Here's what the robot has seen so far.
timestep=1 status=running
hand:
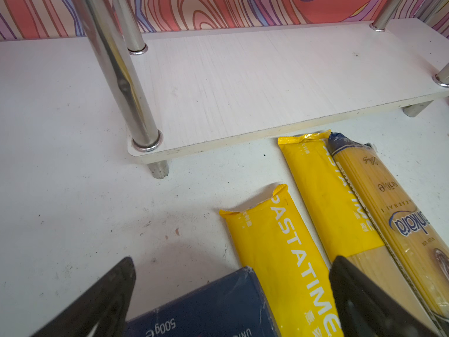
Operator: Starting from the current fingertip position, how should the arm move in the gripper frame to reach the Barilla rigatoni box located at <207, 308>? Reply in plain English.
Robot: Move the gripper 1.6 cm to the left, 5.7 cm down and 1.5 cm forward.
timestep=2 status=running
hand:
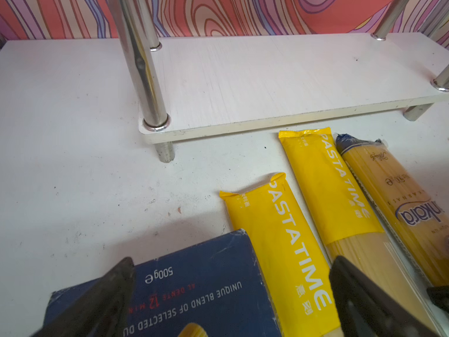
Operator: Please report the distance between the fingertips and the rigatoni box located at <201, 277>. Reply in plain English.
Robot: 5.8 cm in a straight line.
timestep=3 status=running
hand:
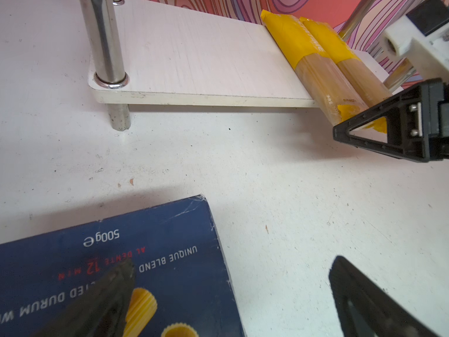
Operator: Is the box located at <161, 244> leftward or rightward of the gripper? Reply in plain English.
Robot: My answer: left.
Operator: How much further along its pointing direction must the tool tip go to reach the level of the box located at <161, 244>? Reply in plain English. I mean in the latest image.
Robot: 3.0 cm along the approach axis.
